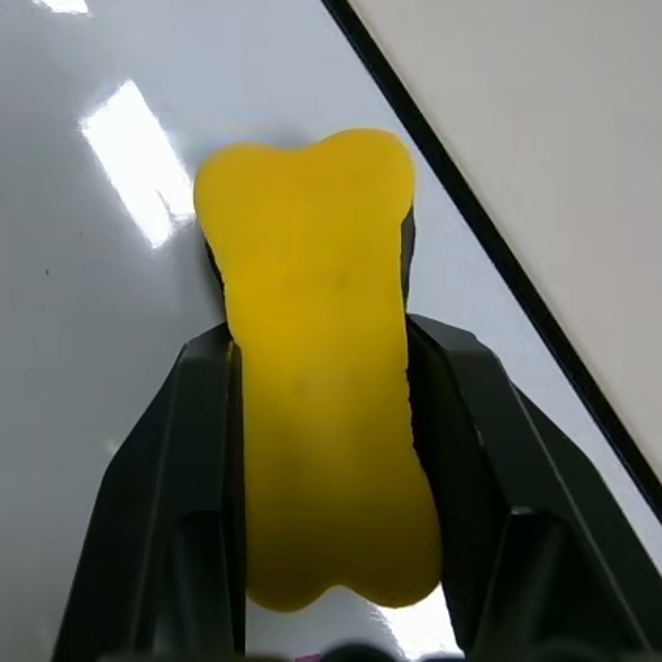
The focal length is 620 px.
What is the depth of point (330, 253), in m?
0.091
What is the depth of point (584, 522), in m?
0.061
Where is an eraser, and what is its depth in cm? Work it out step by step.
Location: (320, 364)
Edge pixels: (302, 147), (332, 588)
Size in pixels = sqrt((332 - 302)^2 + (588 - 147)^2) = 442 px
Physical size ≈ 6.4 cm
Depth = focal length * physical size / size in pixels = 620 * 6.4 / 442 = 9.0 cm
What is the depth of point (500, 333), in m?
0.113
